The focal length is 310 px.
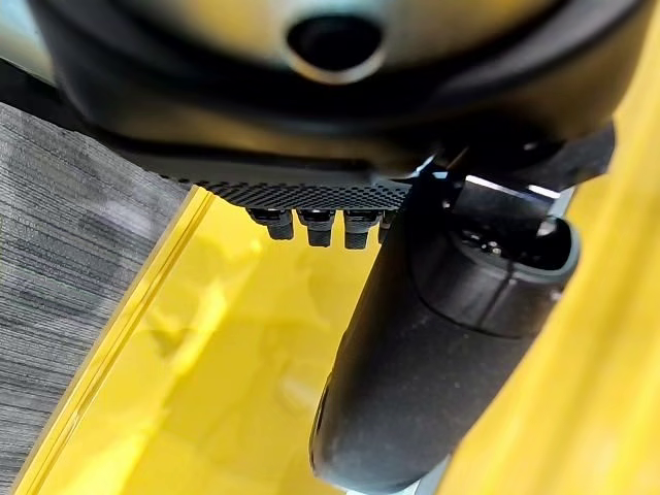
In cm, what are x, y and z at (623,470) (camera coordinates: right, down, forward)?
(7.1, 5.4, 7.9)

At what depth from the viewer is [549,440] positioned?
0.295ft

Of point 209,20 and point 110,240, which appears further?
point 110,240

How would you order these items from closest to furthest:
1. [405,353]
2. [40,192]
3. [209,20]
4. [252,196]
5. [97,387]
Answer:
[209,20], [405,353], [252,196], [97,387], [40,192]

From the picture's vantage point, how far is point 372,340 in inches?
2.95

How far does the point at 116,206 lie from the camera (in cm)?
46.5

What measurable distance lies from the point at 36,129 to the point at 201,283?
306 mm

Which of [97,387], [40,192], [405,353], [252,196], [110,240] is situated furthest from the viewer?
[110,240]

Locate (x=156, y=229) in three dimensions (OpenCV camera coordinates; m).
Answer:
(-0.307, -0.050, 0.501)

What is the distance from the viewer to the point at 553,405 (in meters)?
0.093

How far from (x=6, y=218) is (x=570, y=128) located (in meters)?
0.591

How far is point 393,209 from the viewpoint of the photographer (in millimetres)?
110

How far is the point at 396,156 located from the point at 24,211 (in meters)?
0.559

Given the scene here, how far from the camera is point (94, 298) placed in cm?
47.0

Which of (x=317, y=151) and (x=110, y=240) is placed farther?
(x=110, y=240)

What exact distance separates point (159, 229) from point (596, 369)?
0.565 metres

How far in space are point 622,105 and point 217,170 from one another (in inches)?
5.25

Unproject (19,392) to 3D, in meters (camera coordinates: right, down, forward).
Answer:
(-0.470, 0.189, 0.435)

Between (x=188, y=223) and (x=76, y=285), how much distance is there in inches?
9.85

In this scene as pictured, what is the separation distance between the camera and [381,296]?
0.072m

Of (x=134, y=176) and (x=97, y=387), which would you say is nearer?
(x=97, y=387)

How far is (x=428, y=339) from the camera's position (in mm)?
66

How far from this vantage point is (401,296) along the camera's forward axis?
0.220ft
